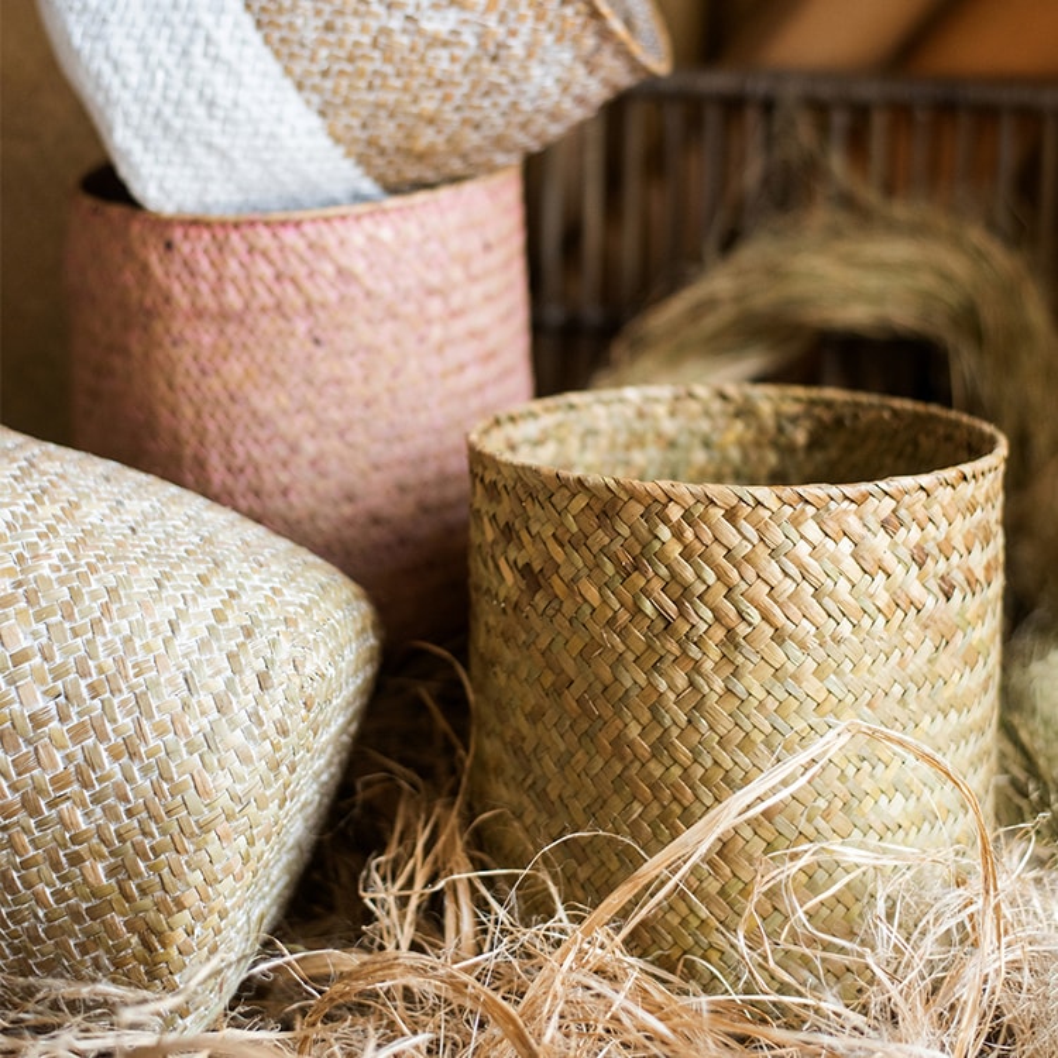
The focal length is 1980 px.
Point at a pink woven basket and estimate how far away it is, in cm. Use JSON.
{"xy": [311, 367], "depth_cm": 102.5}
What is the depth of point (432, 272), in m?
1.045
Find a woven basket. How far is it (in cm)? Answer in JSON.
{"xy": [728, 631], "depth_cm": 83.6}
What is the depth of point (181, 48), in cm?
95.5
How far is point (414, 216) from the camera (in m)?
1.032
